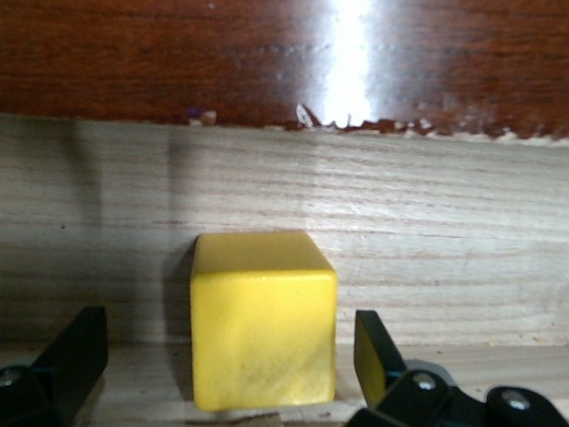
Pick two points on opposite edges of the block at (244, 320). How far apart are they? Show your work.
True span ≈ 5.0 cm
Edges: (191, 322), (334, 318)
Apparent span = √((334 − 191)² + (322 − 318)²) = 143 px
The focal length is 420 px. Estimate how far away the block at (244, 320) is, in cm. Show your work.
Distance from the camera = focal length × true span ÷ apparent span = 420 × 5.0 ÷ 143 = 14.7 cm
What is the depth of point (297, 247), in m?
0.171
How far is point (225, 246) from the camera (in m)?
0.170
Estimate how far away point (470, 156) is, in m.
0.199
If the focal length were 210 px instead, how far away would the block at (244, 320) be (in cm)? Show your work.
Distance from the camera = focal length × true span ÷ apparent span = 210 × 5.0 ÷ 143 = 7.3 cm
